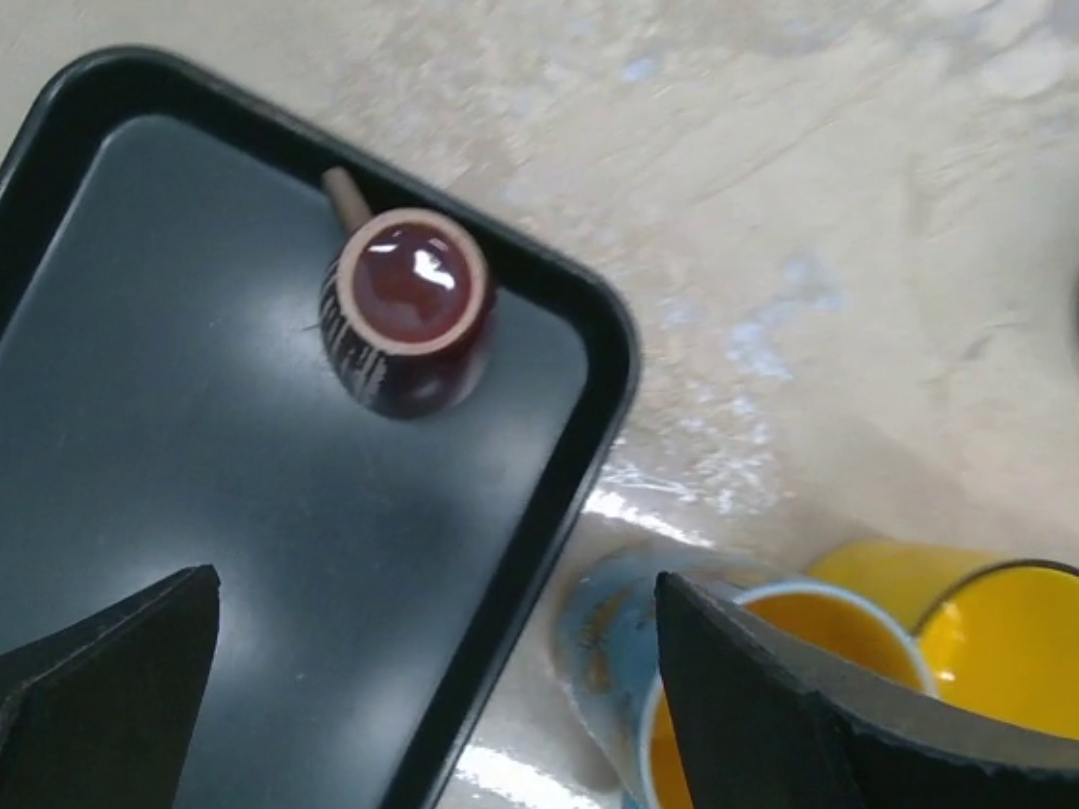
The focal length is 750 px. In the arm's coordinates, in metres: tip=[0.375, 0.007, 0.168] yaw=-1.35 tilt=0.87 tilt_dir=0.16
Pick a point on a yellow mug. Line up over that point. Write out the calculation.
Yellow mug: at (991, 619)
Going straight down, the gripper lands at: (421, 539)
Offset right in the picture: about 0.214 m
Offset up in the picture: about -0.028 m
Picture right, in the arm's axes = (cos(yaw), sin(yaw)) = (cos(-1.35), sin(-1.35)) = (0.219, -0.976)
Picture up, in the arm's axes = (-sin(yaw), cos(yaw)) = (0.976, 0.219)
Move = offset right * picture right + offset up * picture up = 0.214 * (0.219, -0.976) + (-0.028) * (0.976, 0.219) = (0.020, -0.215) m
New position = tip + move = (0.375, 0.007) + (0.020, -0.215) = (0.395, -0.208) m
Length of the move = sqrt(0.020^2 + (-0.215)^2) = 0.216 m
Lined up to begin with (within 0.02 m)? 0.216 >= 0.02, so no
